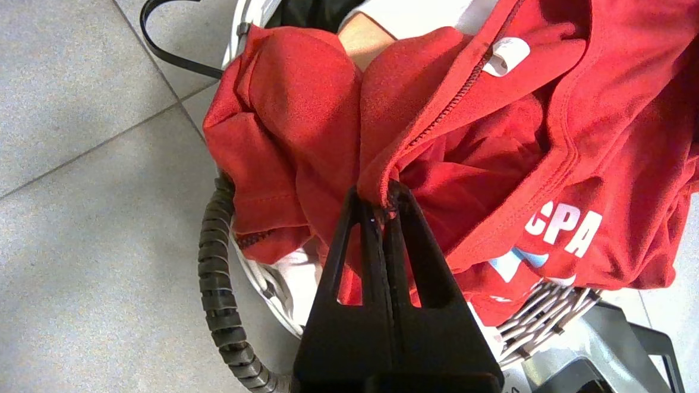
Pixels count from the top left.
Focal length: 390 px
What is the distance between the spot at column 55, row 22 and the spot at column 194, row 103, measured point to point? In centimeters, please.

16.8

What's the depth to the spot at column 55, row 22? In centimeters, please.

44.6

From this vantage point, how far off is the spot at column 274, row 101? In centimeters, please.

18.7

Between the spot at column 575, row 263 and the spot at column 16, row 250, which is at greater depth?

spot at column 16, row 250

